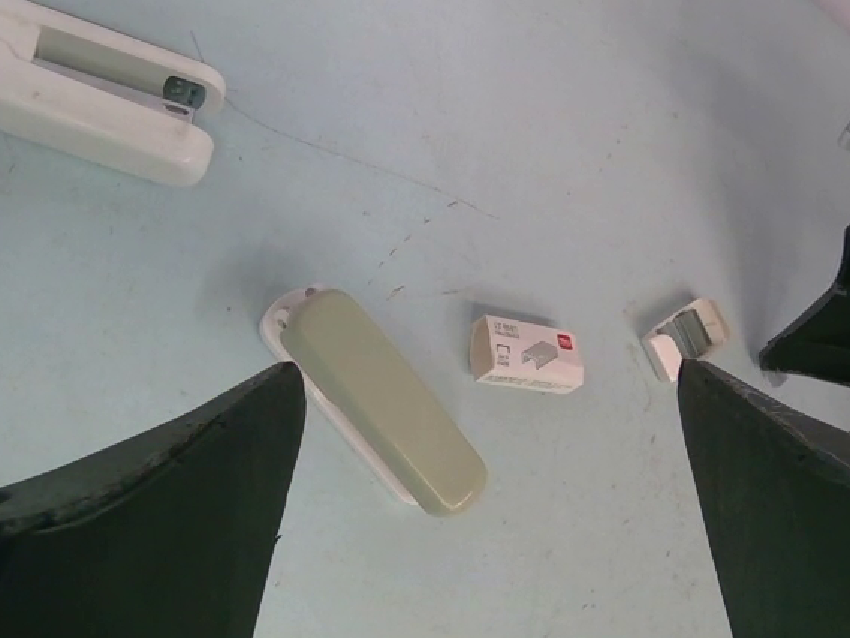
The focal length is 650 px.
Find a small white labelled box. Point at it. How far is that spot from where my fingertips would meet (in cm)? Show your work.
Where the fingertips would meet: pixel (490, 378), depth ≈ 14.9 cm
Small white labelled box: pixel (527, 358), depth ≈ 30.8 cm
Forward = object depth − fingertip depth = 30.8 − 14.9 = 15.9 cm
Right of the fingertips ≈ 1.6 cm
Down from the fingertips ≈ 1.0 cm
Straight-line distance = √(forward² + right² + down²) = √(15.9² + 1.6² + 1.0²) = 16.0 cm
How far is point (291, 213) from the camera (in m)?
0.283
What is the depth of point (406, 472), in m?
0.249
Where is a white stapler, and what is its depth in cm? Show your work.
Pixel: (20, 68)
Edge pixels: (19, 137), (61, 14)
Size in the image = √((61 − 19)² + (137 − 14)²) = 130 px
True size ≈ 4.6 cm
Depth = focal length × true size / size in the image = 650 × 4.6 / 130 = 23.0 cm
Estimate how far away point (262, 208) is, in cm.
27.7
